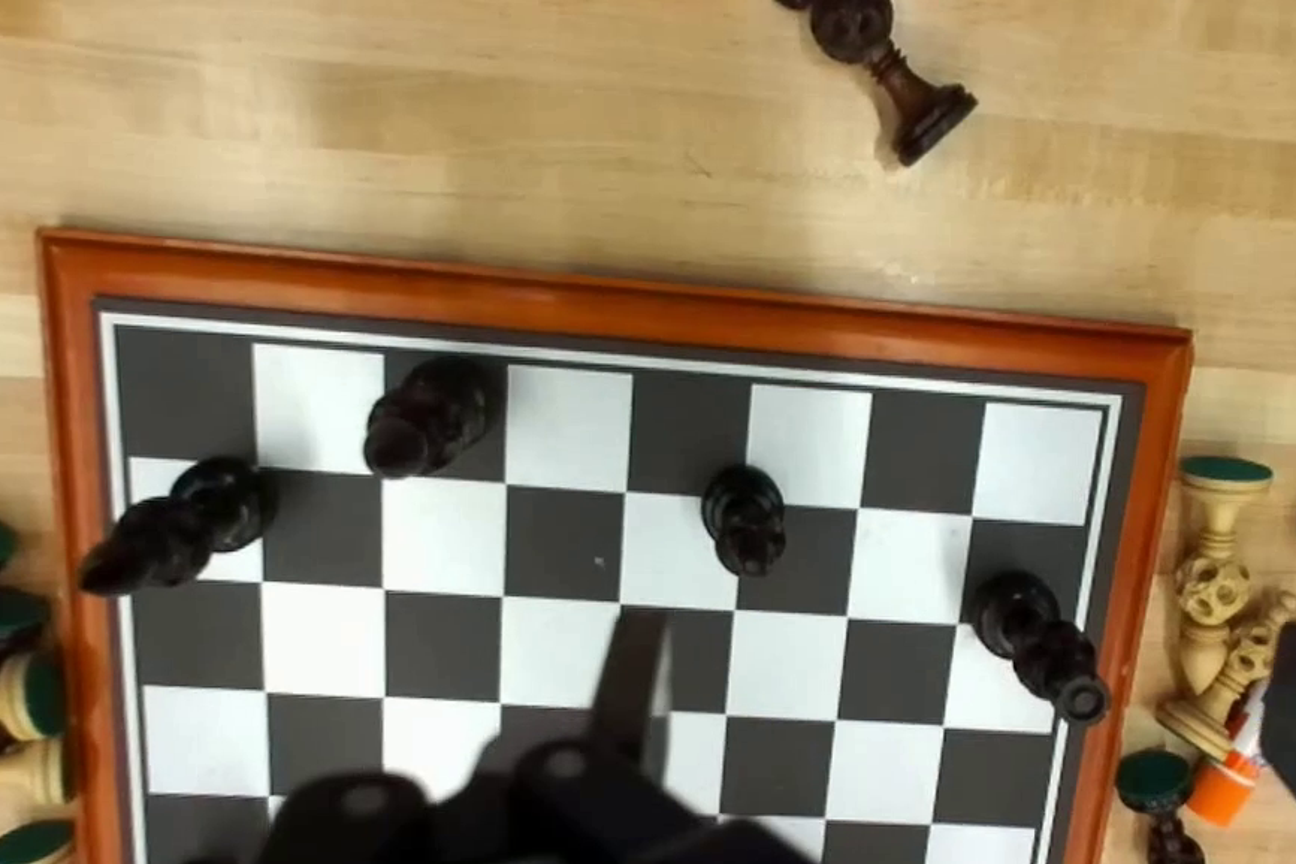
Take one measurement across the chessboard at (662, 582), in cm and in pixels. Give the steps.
Actual span ≈ 36.8 cm
Edges: (69, 619), (1153, 552)
Span in pixels = √((1153 - 69)² + (619 - 552)²) = 1086 px
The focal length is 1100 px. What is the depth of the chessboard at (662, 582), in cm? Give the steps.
Depth = focal length × actual span / span in pixels = 1100 × 36.8 / 1086 = 37.3 cm
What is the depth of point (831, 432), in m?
0.366
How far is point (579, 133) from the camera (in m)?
0.351
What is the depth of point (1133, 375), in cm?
37.5
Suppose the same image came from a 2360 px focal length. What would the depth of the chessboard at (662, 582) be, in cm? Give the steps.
Depth = focal length × actual span / span in pixels = 2360 × 36.8 / 1086 = 80.0 cm
